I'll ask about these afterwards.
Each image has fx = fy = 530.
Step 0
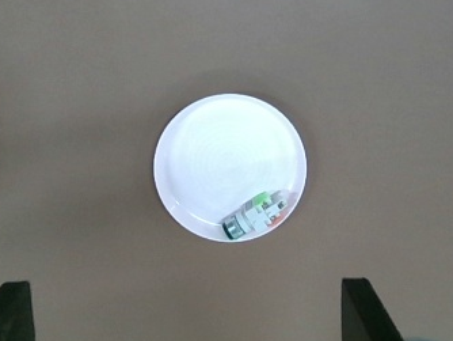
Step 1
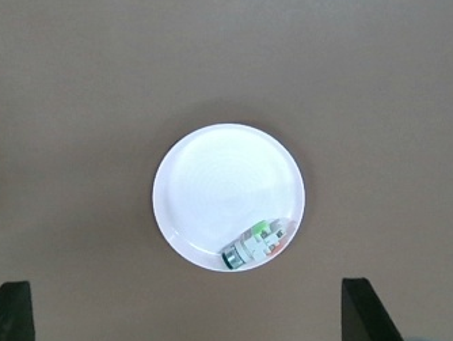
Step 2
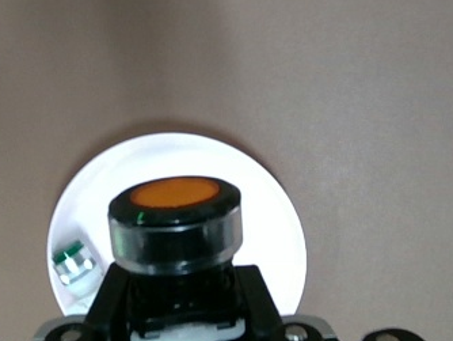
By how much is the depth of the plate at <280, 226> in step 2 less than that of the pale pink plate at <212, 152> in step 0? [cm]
27.3 centimetres

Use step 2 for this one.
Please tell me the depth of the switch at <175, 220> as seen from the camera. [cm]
12.9 centimetres

